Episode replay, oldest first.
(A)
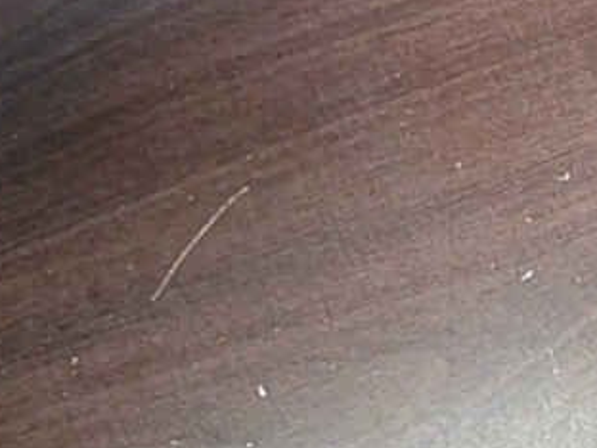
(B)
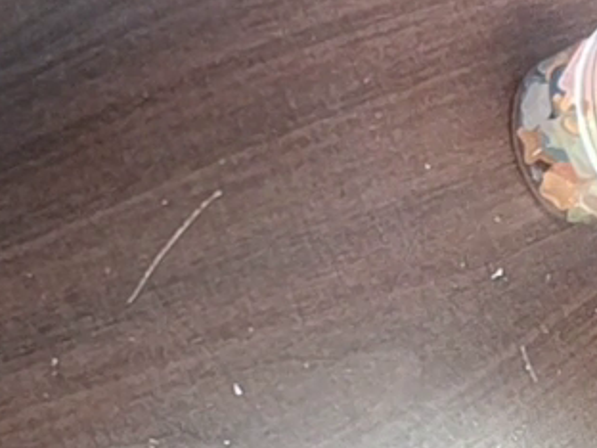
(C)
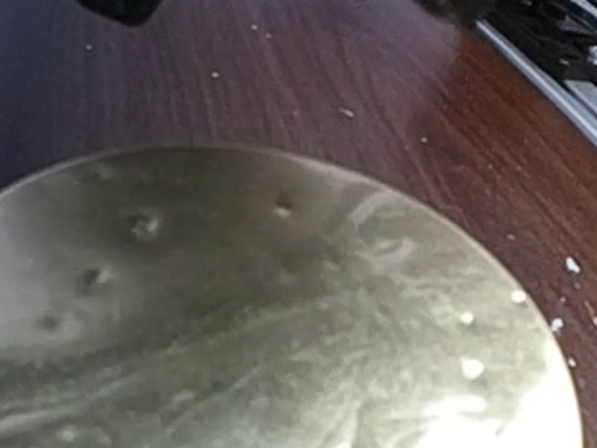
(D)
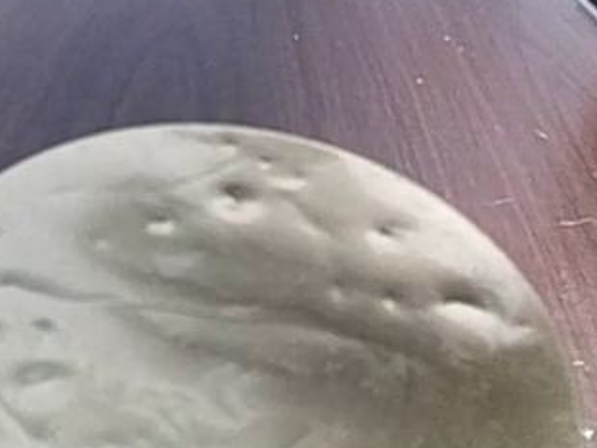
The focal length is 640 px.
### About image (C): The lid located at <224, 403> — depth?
0.065 m

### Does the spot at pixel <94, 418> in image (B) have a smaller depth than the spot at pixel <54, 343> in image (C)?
no

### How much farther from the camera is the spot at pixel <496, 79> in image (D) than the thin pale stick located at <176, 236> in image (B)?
0.052 m

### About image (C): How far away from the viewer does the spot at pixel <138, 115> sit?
0.230 m

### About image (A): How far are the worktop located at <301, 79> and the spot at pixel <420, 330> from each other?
0.110 m

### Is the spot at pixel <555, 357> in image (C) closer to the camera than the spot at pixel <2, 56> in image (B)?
yes

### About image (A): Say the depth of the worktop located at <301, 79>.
0.251 m

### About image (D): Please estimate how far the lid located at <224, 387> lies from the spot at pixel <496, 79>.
0.269 m

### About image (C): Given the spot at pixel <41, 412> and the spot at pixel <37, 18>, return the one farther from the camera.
the spot at pixel <37, 18>

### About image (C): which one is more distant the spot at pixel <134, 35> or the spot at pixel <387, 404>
the spot at pixel <134, 35>

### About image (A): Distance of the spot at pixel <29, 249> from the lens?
0.225 m

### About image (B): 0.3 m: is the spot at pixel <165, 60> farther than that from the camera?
no

